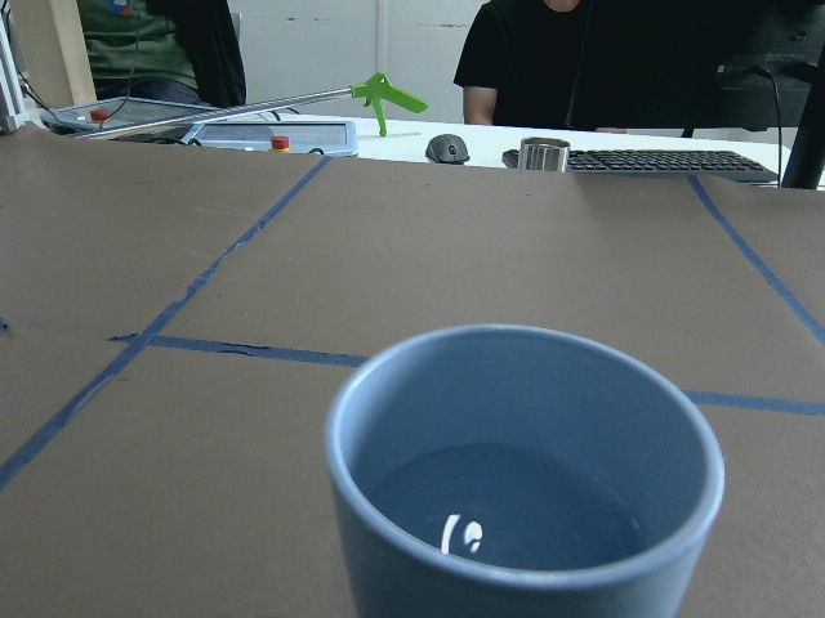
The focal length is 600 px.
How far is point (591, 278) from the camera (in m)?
0.43
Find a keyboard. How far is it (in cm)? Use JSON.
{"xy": [643, 159], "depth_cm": 103.8}
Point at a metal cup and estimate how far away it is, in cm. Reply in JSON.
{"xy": [545, 153], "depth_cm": 68.5}
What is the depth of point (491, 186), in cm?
60.9
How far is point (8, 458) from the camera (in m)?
0.25
